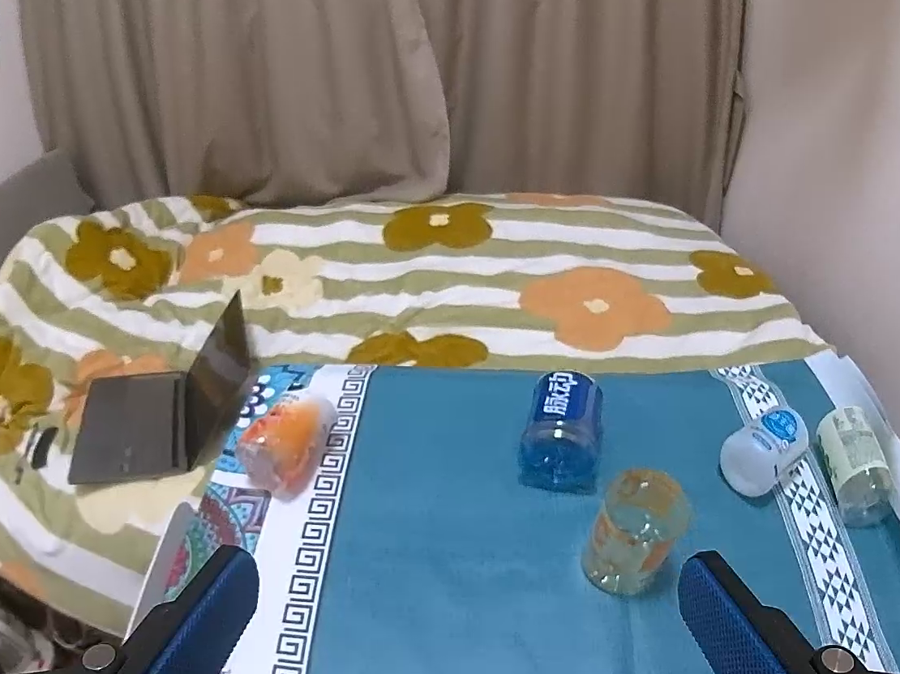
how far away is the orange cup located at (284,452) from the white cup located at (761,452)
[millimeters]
Roughly 390mm in a straight line.
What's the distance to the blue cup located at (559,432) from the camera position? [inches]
14.8in from the camera.
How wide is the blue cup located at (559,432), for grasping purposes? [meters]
Looks like 0.062m.
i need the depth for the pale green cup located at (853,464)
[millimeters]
The camera is 354mm from the pale green cup located at (853,464).
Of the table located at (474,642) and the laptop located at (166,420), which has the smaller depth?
The table is closer.
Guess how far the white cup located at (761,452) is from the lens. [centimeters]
The depth is 36.2cm.
